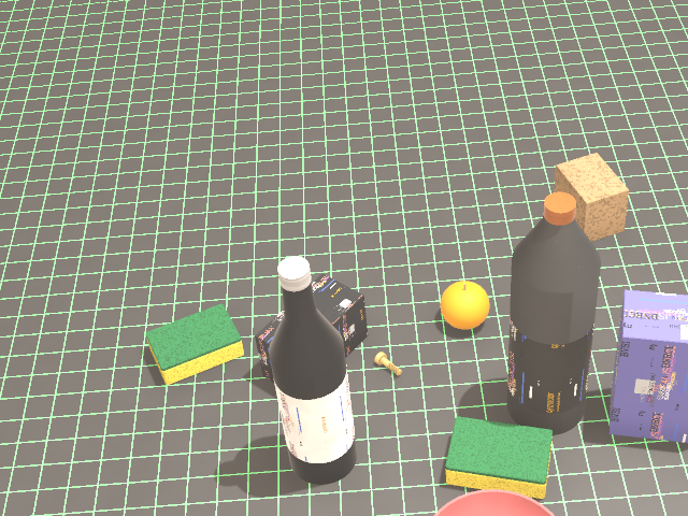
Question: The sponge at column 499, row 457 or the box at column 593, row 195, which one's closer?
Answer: The sponge.

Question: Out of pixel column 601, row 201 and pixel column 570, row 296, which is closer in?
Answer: Pixel column 570, row 296.

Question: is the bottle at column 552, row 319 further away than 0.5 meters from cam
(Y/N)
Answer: Y.

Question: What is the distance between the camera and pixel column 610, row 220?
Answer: Roughly 1.46 meters.

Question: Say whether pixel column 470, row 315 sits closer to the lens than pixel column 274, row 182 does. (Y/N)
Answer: Y.

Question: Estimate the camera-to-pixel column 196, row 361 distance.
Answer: Roughly 1.36 meters.

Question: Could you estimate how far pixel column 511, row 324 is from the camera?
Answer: Roughly 1.19 meters.

